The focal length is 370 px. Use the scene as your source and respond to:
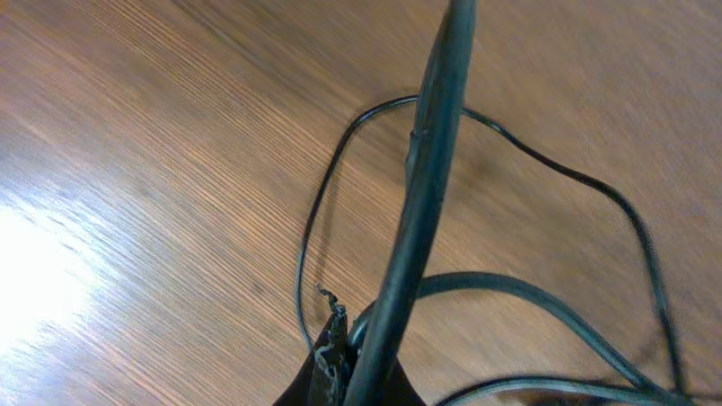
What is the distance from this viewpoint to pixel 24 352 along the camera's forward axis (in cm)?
20.0

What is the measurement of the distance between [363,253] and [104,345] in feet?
0.499

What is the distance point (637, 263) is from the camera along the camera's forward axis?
0.671 feet

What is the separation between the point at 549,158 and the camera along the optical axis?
20.9cm

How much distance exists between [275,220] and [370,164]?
0.062 metres

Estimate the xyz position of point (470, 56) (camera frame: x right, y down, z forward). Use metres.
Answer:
(0.064, -0.086, 0.214)

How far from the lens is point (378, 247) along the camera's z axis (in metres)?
0.205

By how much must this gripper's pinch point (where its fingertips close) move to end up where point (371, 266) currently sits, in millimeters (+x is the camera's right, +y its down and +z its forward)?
(6, 1, 109)

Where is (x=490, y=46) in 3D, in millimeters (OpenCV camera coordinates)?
(76, -93, 215)

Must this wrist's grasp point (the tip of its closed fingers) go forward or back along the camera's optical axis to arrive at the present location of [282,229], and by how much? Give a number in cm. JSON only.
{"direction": "forward", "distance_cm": 11.0}

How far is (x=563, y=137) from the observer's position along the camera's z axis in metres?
0.211

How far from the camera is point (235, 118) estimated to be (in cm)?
21.1

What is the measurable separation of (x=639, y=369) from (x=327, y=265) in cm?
18.1

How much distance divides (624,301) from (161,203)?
266 mm

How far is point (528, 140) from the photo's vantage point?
21.0cm

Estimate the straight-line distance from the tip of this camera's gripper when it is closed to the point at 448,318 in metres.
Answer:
0.121

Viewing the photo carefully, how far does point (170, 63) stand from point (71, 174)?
8.5 cm

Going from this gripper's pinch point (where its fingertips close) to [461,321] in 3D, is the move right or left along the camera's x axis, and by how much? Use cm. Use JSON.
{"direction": "right", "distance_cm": 5.6}

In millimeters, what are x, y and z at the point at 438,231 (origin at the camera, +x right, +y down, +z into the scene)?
(43, 16, 206)

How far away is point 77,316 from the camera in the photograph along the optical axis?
20.1 centimetres

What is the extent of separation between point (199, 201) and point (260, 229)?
0.038 m

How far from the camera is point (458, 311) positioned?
202mm
